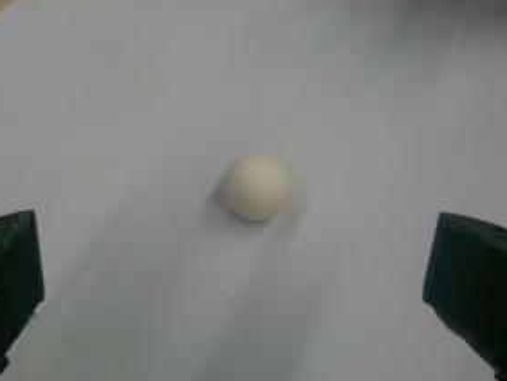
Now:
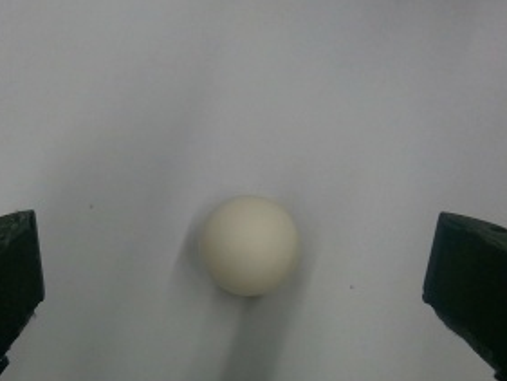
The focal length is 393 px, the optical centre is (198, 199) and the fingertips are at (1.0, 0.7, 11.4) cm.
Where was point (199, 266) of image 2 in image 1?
[219, 200]
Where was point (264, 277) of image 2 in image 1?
[265, 208]
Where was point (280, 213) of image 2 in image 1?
[281, 166]
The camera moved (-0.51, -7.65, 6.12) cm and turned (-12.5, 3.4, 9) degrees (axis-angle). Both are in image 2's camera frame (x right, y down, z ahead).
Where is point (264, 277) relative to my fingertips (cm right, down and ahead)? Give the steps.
Match in image 1: (265, 208)
Lens distortion: small
Corrected for the turn = (265, 208) rotated by (12.5, -3.4, -9) degrees = (236, 113)
Disparity in y = 113 - 277 = -164 px
Pixels from centre = 113 - 199 = -86 px
Depth = (focal length · move down - pixels from centre · move ahead) / disparity = (393 · (-7.65) - (-86) · 6.12) / (-164) = (-3006.45 - (-526.32)) / (-164) = -2480.13 / (-164) = 15.1 cm
Right of the camera = (x - centre x) · depth / focal length = (264 - 198) · 15.1 / 393 = 2.5 cm
Down from the camera = (y - centre y) · depth / focal length = (277 - 199) · 15.1 / 393 = 3.0 cm
Offset = (right, down, depth) - fingertips = (2.5, 3.0, 15.1) - (1.0, 0.7, 11.4) = (1.5, 2.3, 3.7) cm
Would the fingertips close on that exact spot? no
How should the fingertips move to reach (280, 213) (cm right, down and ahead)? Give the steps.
Match in image 1: (281, 166)
Lens distortion: small
Corrected for the turn = (281, 166) rotated by (12.5, -3.4, -9) degrees = (247, 66)
Disparity in y = 66 - 213 = -147 px
Pixels from centre = 66 - 199 = -133 px
Depth = (focal length · move down - pixels from centre · move ahead) / disparity = (393 · (-7.65) - (-133) · 6.12) / (-147) = (-3006.45 - (-813.96)) / (-147) = -2192.49 / (-147) = 14.9 cm
Right of the camera = (x - centre x) · depth / focal length = (280 - 198) · 14.9 / 393 = 3.1 cm
Down from the camera = (y - centre y) · depth / focal length = (213 - 199) · 14.9 / 393 = 0.5 cm
Offset = (right, down, depth) - fingertips = (3.1, 0.5, 14.9) - (1.0, 0.7, 11.4) = (2.1, -0.2, 3.5) cm
Would the fingertips close on that exact spot? no
